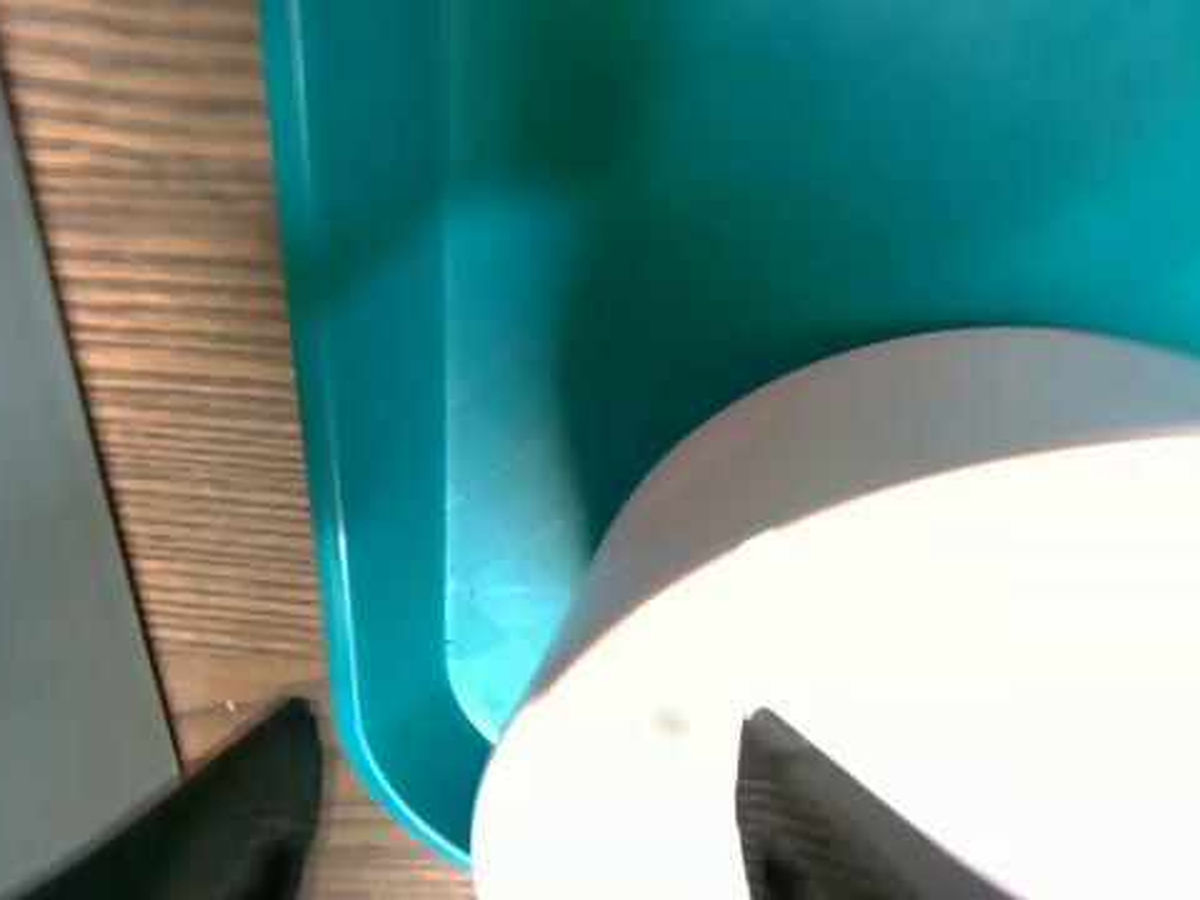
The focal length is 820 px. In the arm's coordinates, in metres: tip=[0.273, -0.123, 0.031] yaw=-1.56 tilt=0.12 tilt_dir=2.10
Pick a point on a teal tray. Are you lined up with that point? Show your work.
Teal tray: pixel (638, 198)
Spot straight below the gripper: (555, 541)
Gap right in the image ≈ 0.009 m
Gap up in the image ≈ 0.054 m
Image right, in the arm's axes = (cos(yaw), sin(yaw)) = (cos(-1.56), sin(-1.56)) = (0.011, -1.000)
Image up, in the arm's axes = (-sin(yaw), cos(yaw)) = (1.000, 0.011)
Move = gap right × image right + gap up × image up = 0.009 × (0.011, -1.000) + 0.054 × (1.000, 0.011) = (0.054, -0.008) m
New position = tip + move = (0.273, -0.123) + (0.054, -0.008) = (0.327, -0.131) m
Distance to move = √(0.054² + (-0.008)²) = 0.055 m
Lined up (within 0.02 m)? 0.055 ≥ 0.02, so no
